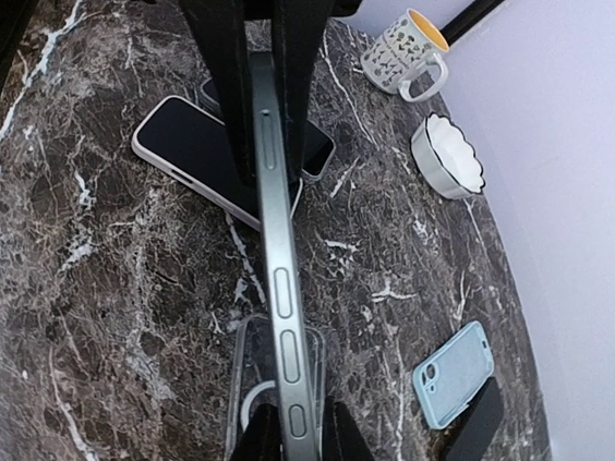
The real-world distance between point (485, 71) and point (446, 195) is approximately 347 mm.
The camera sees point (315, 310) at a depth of 315 mm.
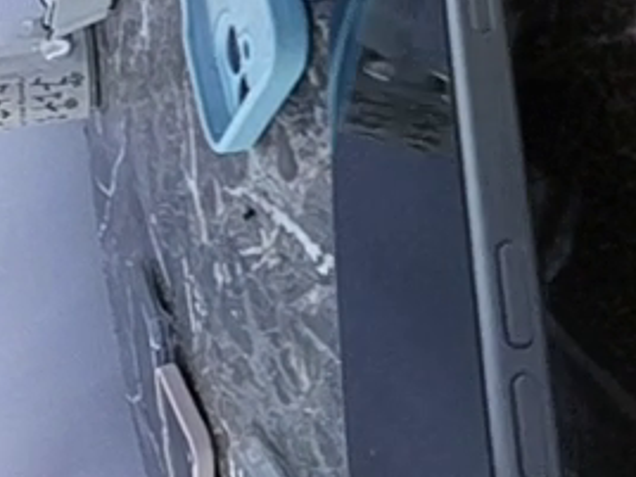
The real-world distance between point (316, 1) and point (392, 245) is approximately 84 mm.
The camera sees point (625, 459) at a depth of 113 mm.
